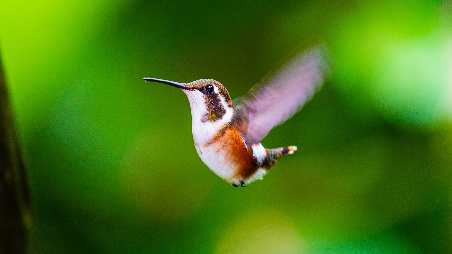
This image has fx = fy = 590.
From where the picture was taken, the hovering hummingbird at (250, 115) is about 0.24 metres away.
